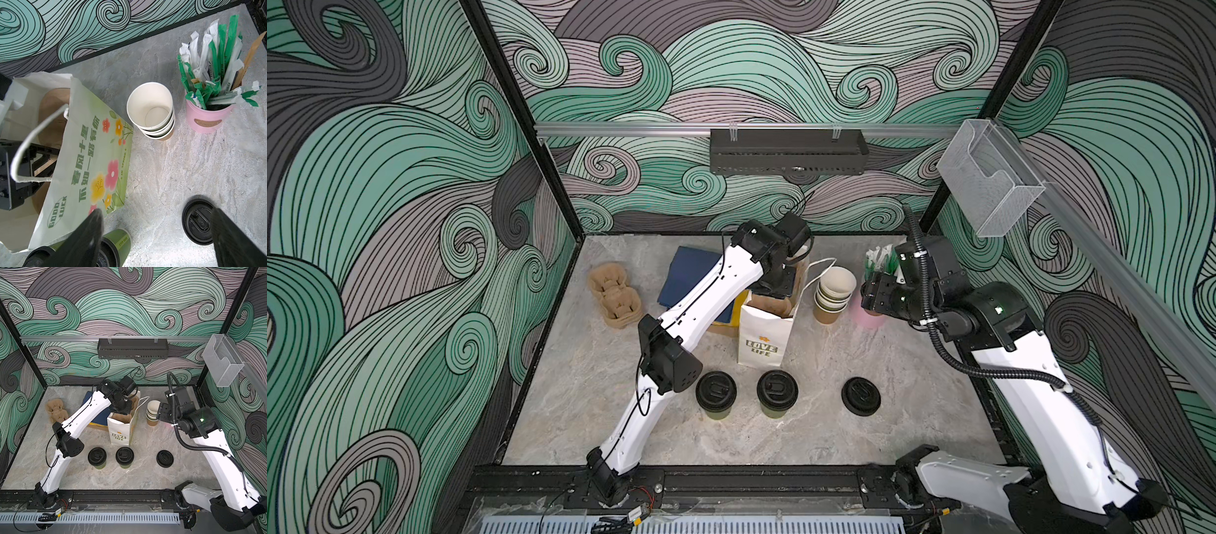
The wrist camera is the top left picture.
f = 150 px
- Please estimate how far the pink straw tin near 209,118 lies ahead of the gripper tips along its pointing axis. Answer in a sentence.
- In the pointing direction, the distance still to close between the jaws and the pink straw tin near 209,118 is 217mm.
- Find the left/right offset of the pink straw tin near 209,118 relative to the tips of the gripper. Answer in a sentence.
- The off-center distance of the pink straw tin near 209,118 from the gripper centerline is 110mm to the right.
